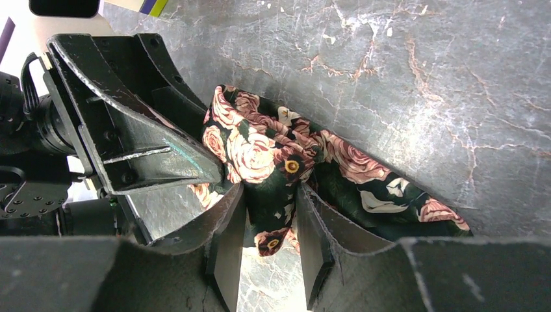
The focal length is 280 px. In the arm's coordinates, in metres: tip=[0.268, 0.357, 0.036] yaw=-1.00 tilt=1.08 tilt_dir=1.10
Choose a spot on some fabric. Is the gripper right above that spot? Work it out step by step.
Fabric: at (278, 152)
Spot straight below the gripper: (271, 188)
Gap right in the image ~ 0.016 m
Gap up in the image ~ 0.019 m
Image right, in the arm's axes = (cos(yaw), sin(yaw)) = (cos(-1.00), sin(-1.00)) = (0.540, -0.841)
Image up, in the arm's axes = (-sin(yaw), cos(yaw)) = (0.841, 0.540)
Move = gap right * image right + gap up * image up = 0.016 * (0.540, -0.841) + 0.019 * (0.841, 0.540) = (0.025, -0.003) m
New position = tip + move = (0.268, 0.357) + (0.025, -0.003) = (0.293, 0.354) m
Length of the move = sqrt(0.025**2 + (-0.003)**2) = 0.025 m
Lined up (within 0.02 m)? 0.025 >= 0.02, so no
